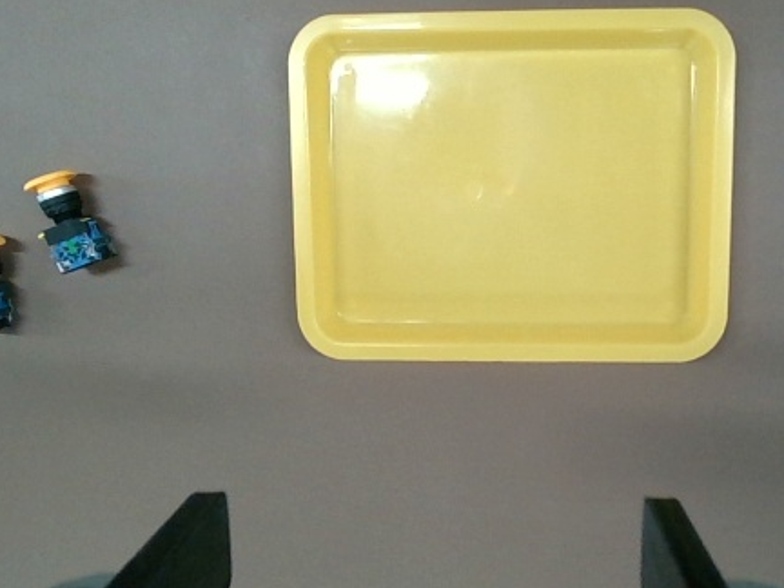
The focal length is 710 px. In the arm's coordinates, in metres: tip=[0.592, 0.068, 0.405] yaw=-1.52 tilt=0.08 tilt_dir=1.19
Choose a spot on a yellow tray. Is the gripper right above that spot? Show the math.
Yellow tray: pixel (512, 182)
Where the gripper would land: (506, 287)
Error right in the image ~ 0.006 m
Error up in the image ~ 0.085 m
Image right, in the arm's axes = (cos(yaw), sin(yaw)) = (cos(-1.52), sin(-1.52)) = (0.051, -0.999)
Image up, in the arm's axes = (-sin(yaw), cos(yaw)) = (0.999, 0.051)
Move = error right * image right + error up * image up = 0.006 * (0.051, -0.999) + 0.085 * (0.999, 0.051) = (0.085, -0.002) m
Target = tip + move = (0.592, 0.068) + (0.085, -0.002) = (0.677, 0.066) m
Distance to move = sqrt(0.085**2 + (-0.002)**2) = 0.085 m
Lined up (within 0.02 m)? 0.085 >= 0.02, so no
